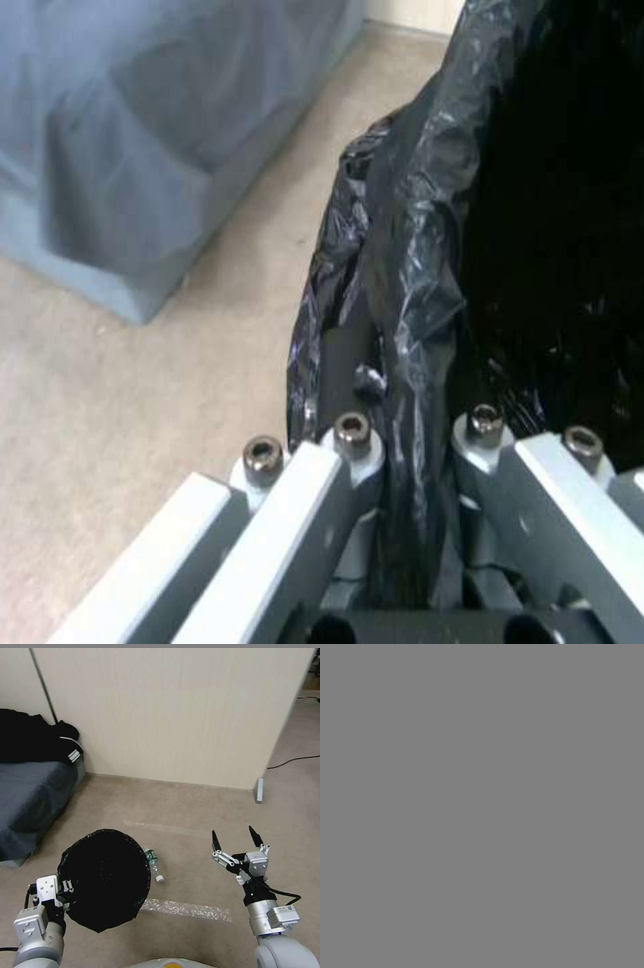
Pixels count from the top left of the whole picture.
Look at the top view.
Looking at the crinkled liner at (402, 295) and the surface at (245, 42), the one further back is the surface at (245, 42).
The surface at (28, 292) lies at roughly 0.696m from the camera.
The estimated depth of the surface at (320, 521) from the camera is 0.080m.
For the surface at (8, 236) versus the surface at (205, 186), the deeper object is the surface at (8, 236).
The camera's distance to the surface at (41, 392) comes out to 0.596m.
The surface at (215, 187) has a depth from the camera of 0.655m.
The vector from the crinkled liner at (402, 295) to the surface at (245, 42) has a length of 0.559m.
